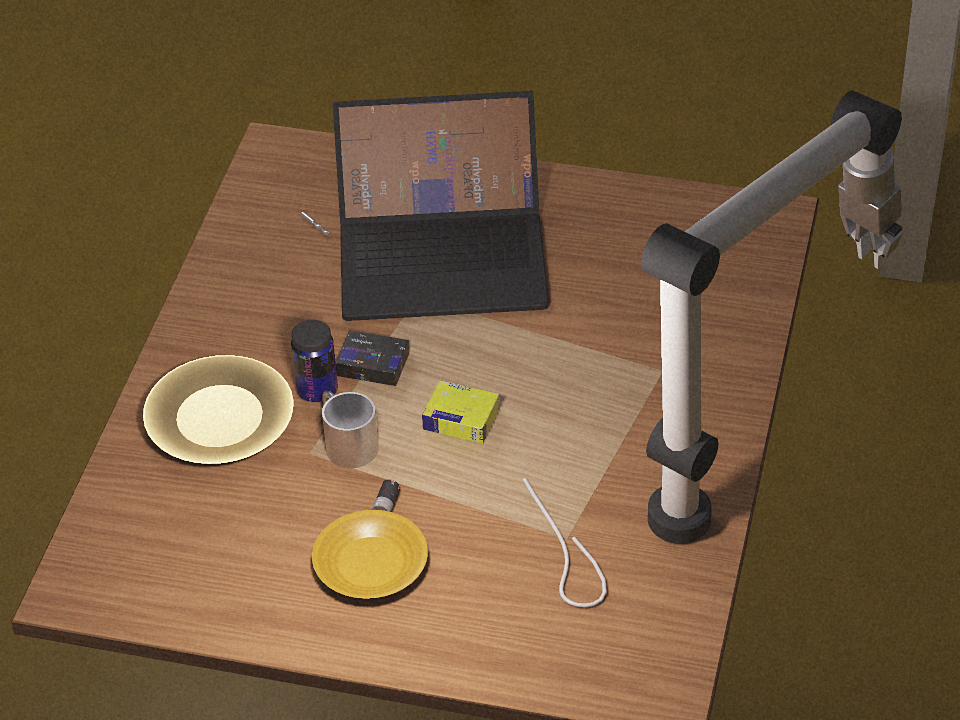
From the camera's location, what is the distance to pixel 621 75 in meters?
5.47

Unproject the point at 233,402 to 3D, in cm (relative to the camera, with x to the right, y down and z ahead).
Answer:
(-35.5, 6.1, 346.3)

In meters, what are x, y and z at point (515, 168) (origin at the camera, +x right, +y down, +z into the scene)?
(0.055, -0.295, 3.707)

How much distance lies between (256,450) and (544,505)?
0.41 metres

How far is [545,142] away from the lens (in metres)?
5.31

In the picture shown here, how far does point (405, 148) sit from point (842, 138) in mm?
810

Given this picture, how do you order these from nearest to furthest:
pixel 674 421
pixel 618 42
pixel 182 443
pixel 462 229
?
1. pixel 674 421
2. pixel 182 443
3. pixel 462 229
4. pixel 618 42

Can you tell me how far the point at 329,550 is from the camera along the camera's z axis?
10.665 feet

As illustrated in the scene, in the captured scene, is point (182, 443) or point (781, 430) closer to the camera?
point (182, 443)

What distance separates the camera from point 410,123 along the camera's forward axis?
369.1 cm

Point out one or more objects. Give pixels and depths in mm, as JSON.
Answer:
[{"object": "mug", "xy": [349, 429], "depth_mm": 3317}, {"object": "plate", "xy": [218, 409], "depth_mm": 3454}]

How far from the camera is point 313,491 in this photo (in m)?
3.34

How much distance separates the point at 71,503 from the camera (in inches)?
131.50

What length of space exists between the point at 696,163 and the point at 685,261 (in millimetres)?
2398

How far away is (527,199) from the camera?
146.31 inches

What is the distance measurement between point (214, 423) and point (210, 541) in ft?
0.72

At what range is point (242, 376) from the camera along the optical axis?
11.456ft

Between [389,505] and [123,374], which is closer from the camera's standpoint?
[389,505]
